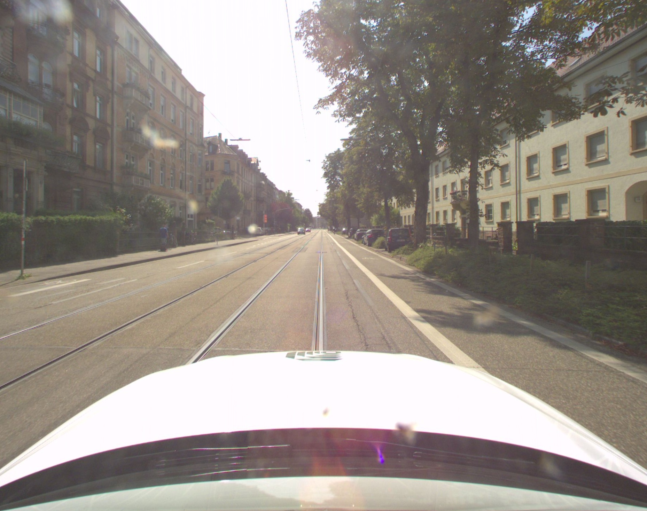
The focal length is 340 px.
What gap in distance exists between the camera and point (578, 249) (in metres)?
12.1

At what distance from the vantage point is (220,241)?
35.0 m

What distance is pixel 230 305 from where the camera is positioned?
6.87 metres

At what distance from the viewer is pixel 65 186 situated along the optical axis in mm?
20729

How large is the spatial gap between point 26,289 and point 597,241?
56.4 ft

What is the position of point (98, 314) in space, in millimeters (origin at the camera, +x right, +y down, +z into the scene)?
(-4132, 1051, 6119)

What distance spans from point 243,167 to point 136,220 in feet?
174

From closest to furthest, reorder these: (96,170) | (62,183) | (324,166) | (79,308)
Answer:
(79,308), (62,183), (96,170), (324,166)

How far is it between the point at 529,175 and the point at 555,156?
285 centimetres

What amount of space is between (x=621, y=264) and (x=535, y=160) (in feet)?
53.8

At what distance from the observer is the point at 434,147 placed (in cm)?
1724

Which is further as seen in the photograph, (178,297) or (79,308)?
(178,297)

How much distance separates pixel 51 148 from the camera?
56.4ft

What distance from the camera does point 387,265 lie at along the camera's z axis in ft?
47.7

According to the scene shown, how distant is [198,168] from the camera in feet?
146

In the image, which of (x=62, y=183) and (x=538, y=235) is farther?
(x=62, y=183)

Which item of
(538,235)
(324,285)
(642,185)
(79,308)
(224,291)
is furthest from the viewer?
(642,185)

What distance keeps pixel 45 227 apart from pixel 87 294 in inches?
316

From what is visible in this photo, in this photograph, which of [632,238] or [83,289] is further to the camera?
[632,238]

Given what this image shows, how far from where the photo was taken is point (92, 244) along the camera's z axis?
1591 centimetres

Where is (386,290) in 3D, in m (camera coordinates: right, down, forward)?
(1.52, 0.82, 8.51)

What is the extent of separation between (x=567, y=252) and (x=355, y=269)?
7669mm

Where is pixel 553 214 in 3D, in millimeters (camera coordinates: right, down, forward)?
(14742, -2679, 22300)
